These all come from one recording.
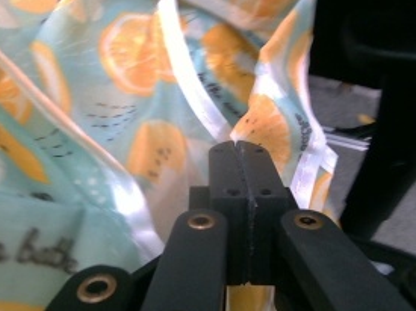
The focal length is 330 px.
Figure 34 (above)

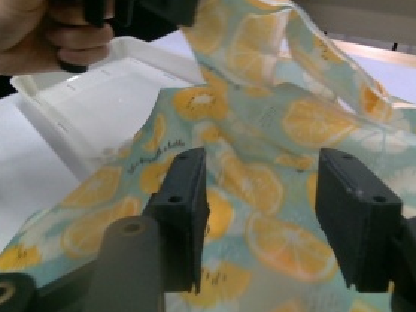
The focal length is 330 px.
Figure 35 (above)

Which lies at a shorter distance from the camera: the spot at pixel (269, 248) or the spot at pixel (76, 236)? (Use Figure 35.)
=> The spot at pixel (269, 248).
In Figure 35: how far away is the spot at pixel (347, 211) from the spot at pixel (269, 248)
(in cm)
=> 8 cm.
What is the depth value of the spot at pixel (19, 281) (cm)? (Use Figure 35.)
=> 6 cm.
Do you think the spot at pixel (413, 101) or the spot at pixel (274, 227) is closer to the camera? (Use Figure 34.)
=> The spot at pixel (274, 227).
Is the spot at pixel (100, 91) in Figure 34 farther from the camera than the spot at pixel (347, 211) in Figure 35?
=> Yes.
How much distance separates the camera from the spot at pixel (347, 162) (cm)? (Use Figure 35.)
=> 9 cm.
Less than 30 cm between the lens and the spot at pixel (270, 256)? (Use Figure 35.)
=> Yes.
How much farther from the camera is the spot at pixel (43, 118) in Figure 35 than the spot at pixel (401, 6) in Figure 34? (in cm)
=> 14 cm.
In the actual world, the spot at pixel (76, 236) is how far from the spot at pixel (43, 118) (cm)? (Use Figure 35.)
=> 29 cm.
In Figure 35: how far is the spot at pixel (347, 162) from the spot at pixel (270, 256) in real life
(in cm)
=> 7 cm.
